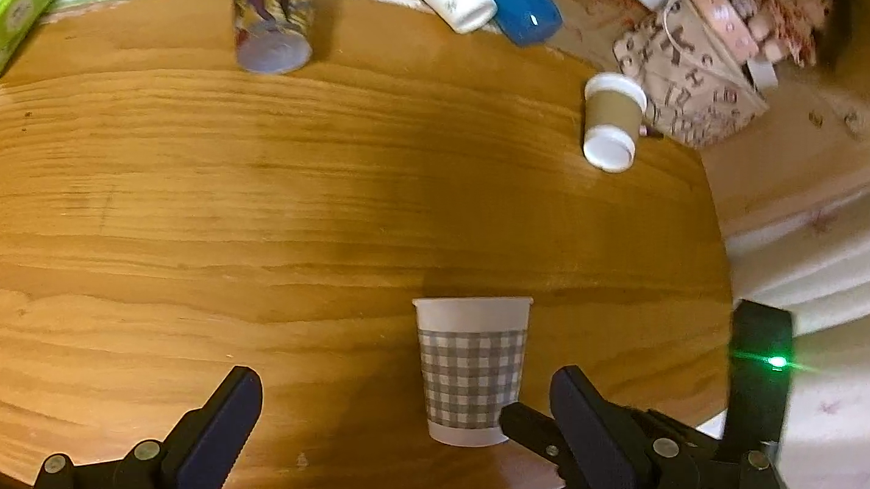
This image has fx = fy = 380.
**Question:** Tell me: the grey checked paper cup located at (470, 341) or the blue cup located at (528, 16), which is nearer the camera? Format: JSON
**Answer:** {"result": "grey checked paper cup"}

**Question:** Do you know how wide the grey checked paper cup located at (470, 341) is in meters? Format: JSON
**Answer:** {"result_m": 0.057}

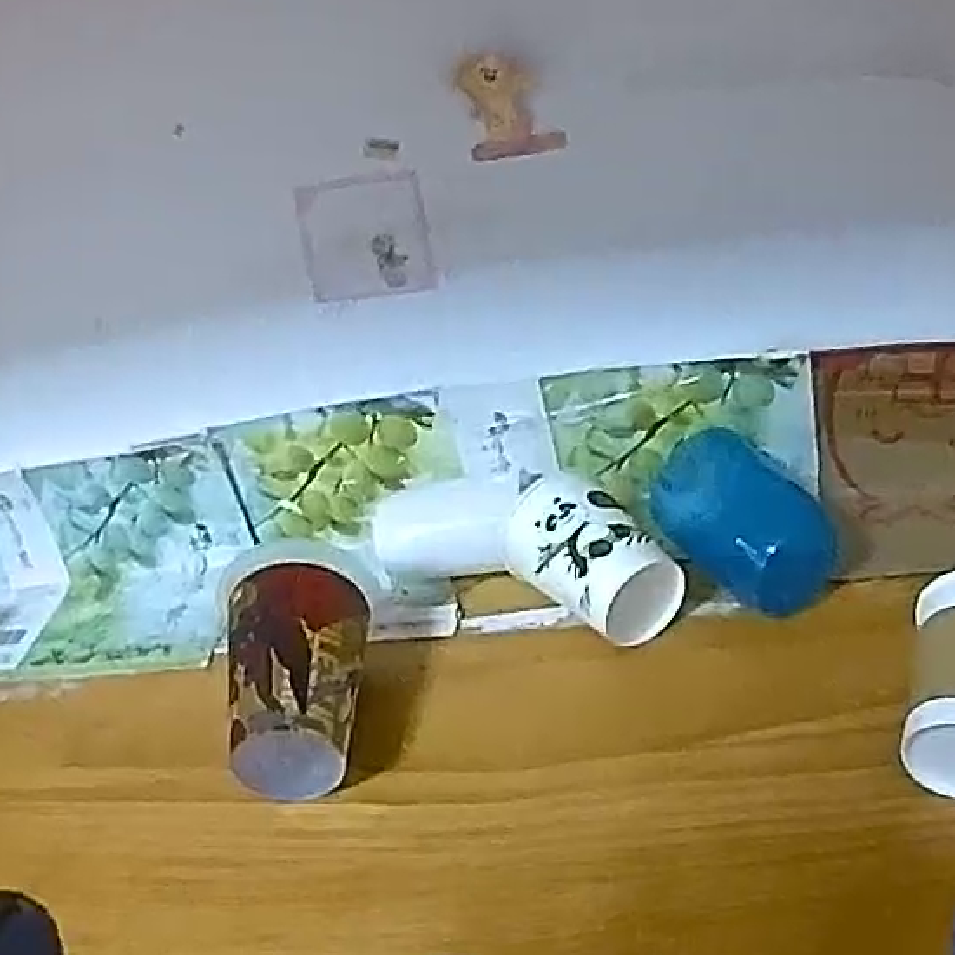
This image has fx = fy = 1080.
**Question:** Do you know how wide the blue cup located at (731, 507) is in meters? Format: JSON
**Answer:** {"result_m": 0.069}

